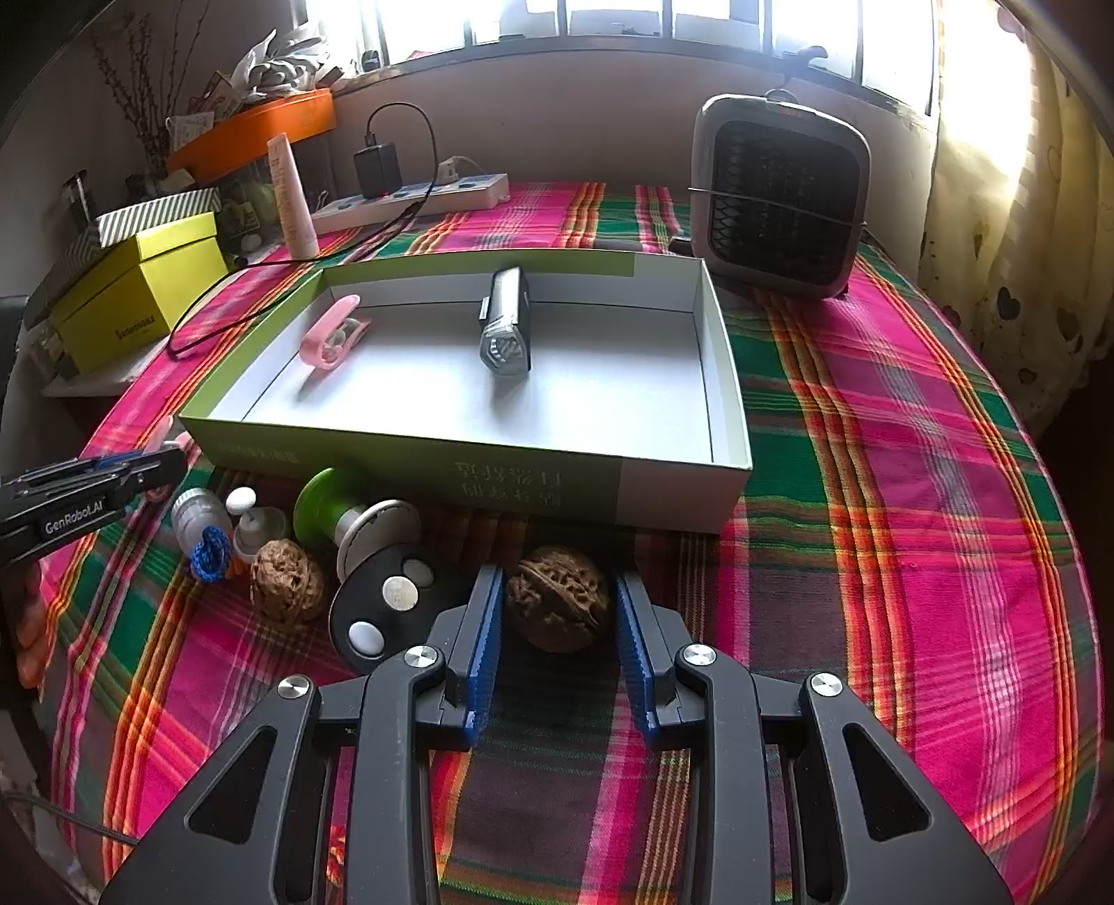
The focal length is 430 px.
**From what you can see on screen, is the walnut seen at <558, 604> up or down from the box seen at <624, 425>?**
down

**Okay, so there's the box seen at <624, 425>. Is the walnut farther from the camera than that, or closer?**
closer

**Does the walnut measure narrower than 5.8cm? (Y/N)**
Y

